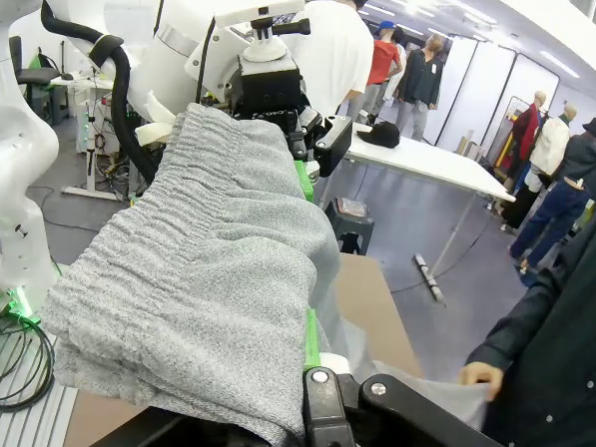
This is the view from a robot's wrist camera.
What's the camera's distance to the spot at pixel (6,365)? 50 cm
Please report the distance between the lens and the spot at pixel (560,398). 36 cm
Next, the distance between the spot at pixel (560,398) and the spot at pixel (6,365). 94 cm
